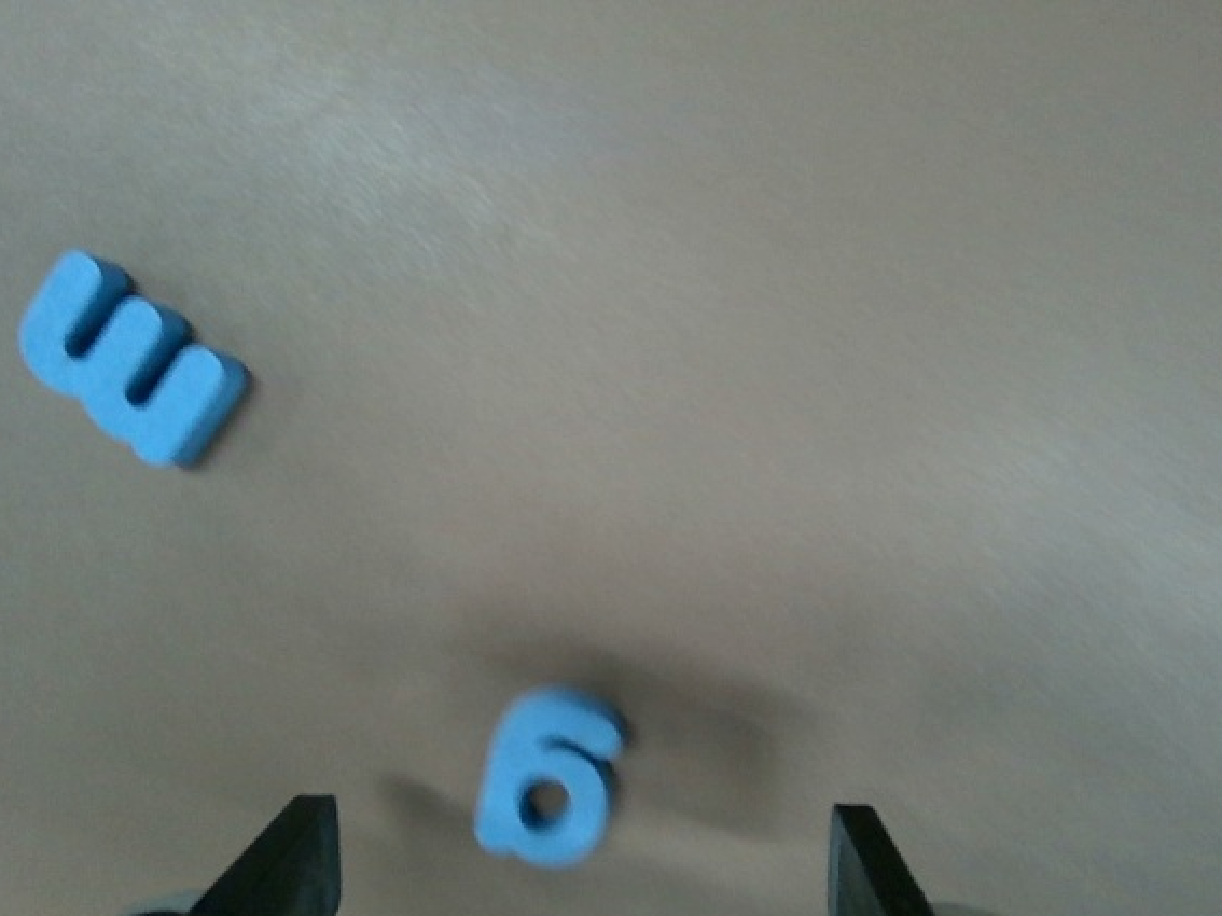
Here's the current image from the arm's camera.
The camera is 15.7 cm above the table.
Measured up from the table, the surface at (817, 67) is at 0.0 cm.
